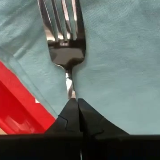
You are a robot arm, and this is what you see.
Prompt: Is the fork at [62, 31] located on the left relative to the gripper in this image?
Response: yes

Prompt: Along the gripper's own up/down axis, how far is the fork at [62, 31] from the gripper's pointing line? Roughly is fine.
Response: 0.05 m up

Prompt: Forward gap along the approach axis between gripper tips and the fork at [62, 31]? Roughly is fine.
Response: 0.01 m

